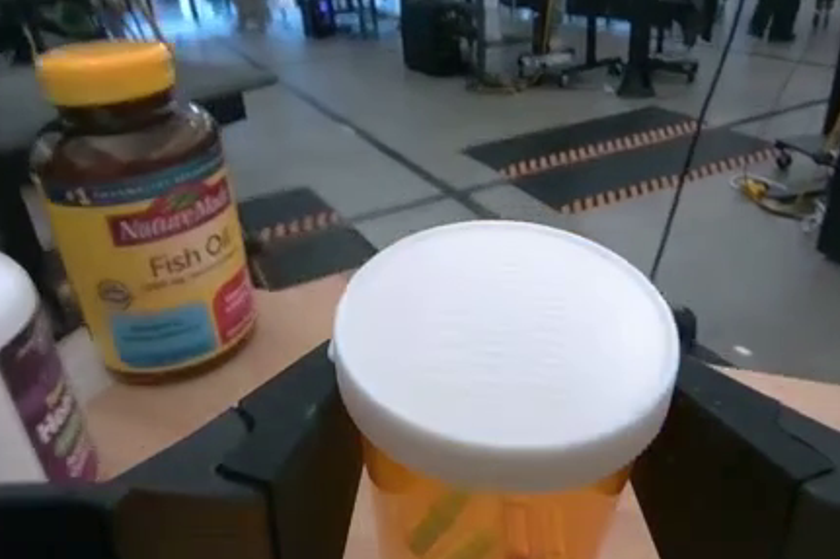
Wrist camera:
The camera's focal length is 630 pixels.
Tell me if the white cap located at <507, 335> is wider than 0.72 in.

Yes

